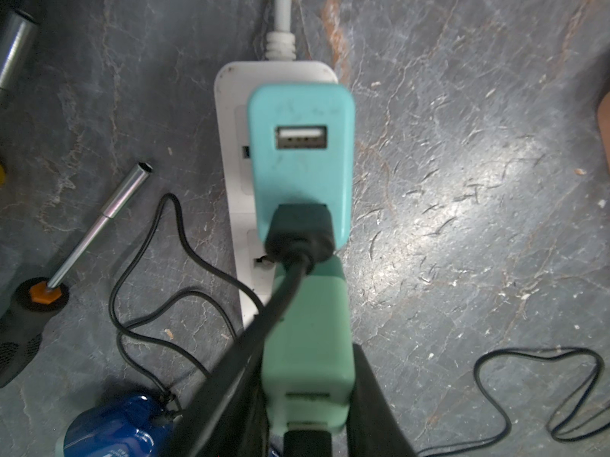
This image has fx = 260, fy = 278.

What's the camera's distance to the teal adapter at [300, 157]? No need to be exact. ~73 mm
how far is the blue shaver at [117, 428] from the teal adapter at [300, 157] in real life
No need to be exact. ~223 mm
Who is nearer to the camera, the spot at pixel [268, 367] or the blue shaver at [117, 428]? The spot at pixel [268, 367]
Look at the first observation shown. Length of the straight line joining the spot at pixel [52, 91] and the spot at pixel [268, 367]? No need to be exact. ~160 mm
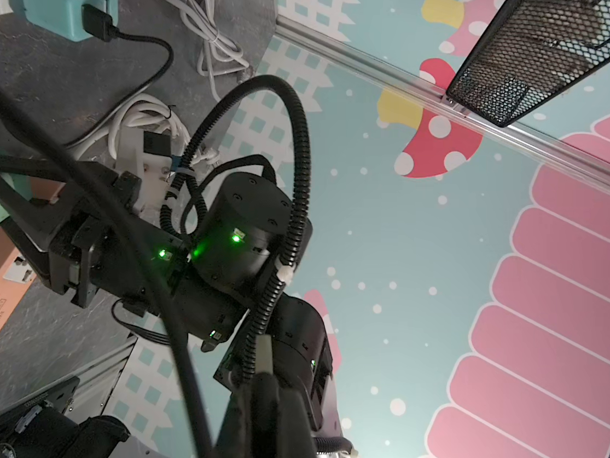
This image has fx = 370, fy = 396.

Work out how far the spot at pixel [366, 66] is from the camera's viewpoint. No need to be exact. ~820 mm
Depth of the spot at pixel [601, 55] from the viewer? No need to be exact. ~329 mm
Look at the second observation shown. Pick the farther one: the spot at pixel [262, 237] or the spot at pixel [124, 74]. The spot at pixel [124, 74]
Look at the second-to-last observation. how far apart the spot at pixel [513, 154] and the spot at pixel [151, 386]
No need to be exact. ~281 mm
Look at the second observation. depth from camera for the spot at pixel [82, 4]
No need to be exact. ~186 mm
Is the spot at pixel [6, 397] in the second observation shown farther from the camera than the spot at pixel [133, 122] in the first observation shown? Yes
